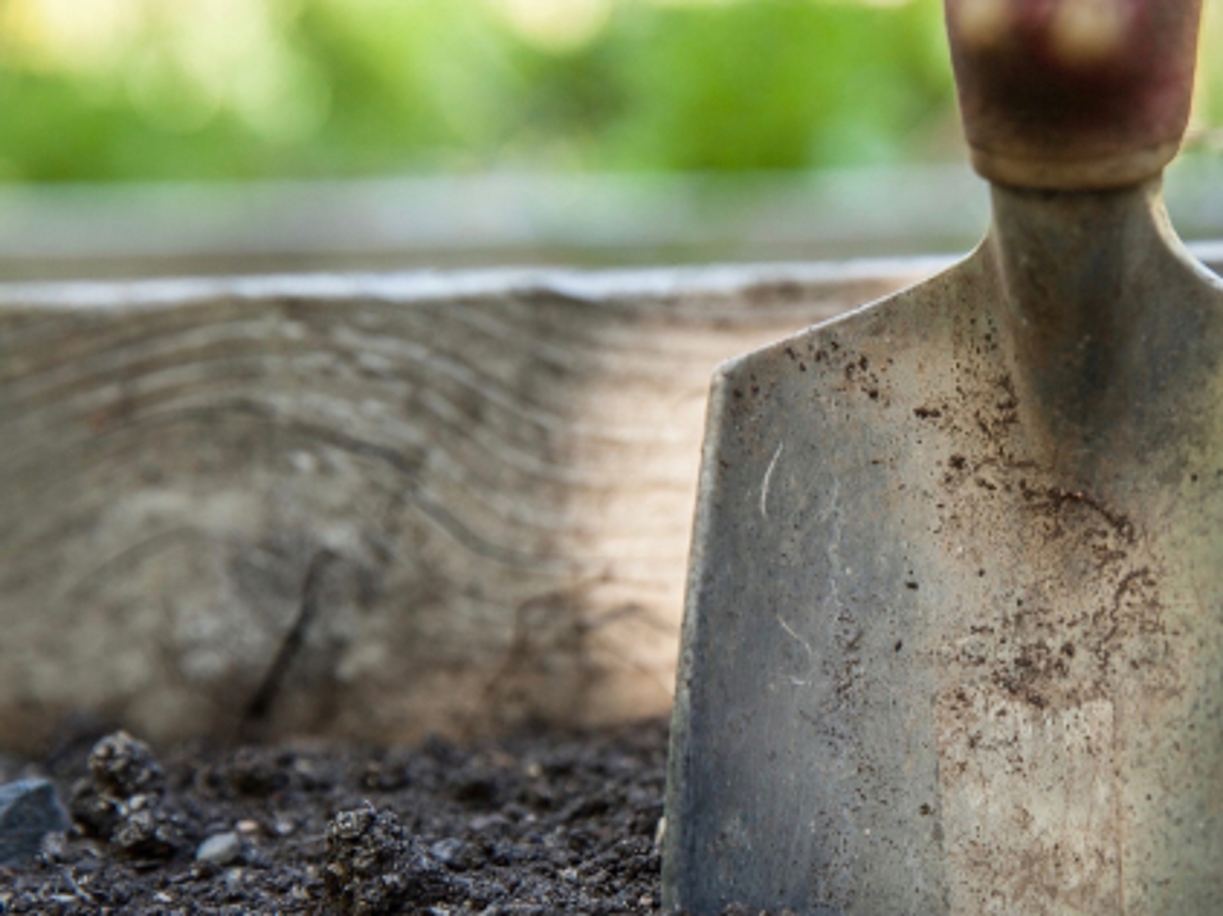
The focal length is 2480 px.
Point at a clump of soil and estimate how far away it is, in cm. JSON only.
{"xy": [372, 865], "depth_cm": 30.6}
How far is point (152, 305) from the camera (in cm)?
36.5
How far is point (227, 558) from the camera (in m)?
0.37
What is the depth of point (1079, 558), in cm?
30.3
